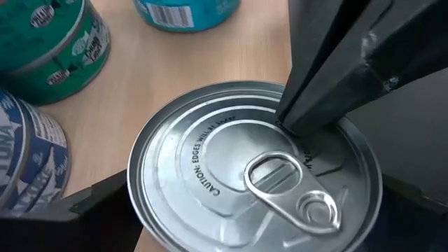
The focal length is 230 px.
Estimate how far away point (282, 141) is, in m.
0.087
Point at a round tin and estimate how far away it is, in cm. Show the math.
Pixel: (203, 141)
Opposite edges: (128, 166), (378, 166)
Span in pixels = 378 - 128 = 250 px
True span ~ 8.9 cm
Distance = focal length * true span / span in pixels = 230 * 8.9 / 250 = 8.2 cm
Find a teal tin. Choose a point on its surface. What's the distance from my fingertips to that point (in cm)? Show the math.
Where the fingertips would meet: at (247, 167), depth ~ 11.0 cm
Teal tin: at (180, 16), depth ~ 15.3 cm
Ahead = object depth - fingertip depth = 15.3 - 11.0 = 4.3 cm
Right of the fingertips ~ -4.1 cm
Down from the fingertips ~ -9.5 cm
Distance = sqrt(ahead**2 + right**2 + down**2) = sqrt(4.3**2 + (-4.1)**2 + (-9.5)**2) = 11.2 cm
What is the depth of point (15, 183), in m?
0.103
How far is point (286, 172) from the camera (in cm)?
7.8
